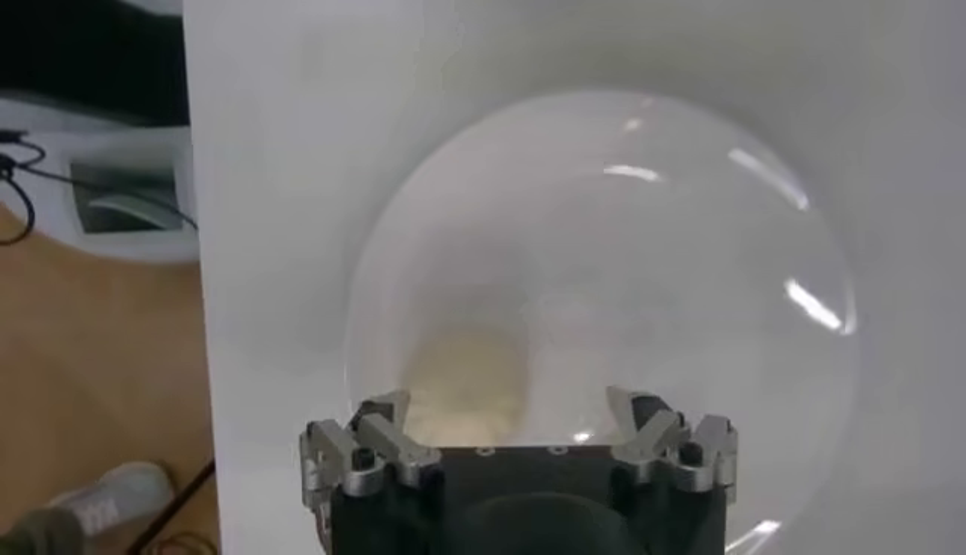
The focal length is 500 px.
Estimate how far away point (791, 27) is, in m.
0.32
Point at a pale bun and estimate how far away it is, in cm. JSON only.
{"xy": [471, 367], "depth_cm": 31.8}
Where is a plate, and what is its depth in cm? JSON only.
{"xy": [726, 270], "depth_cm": 31.5}
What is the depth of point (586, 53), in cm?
31.5
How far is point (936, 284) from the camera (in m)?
0.32
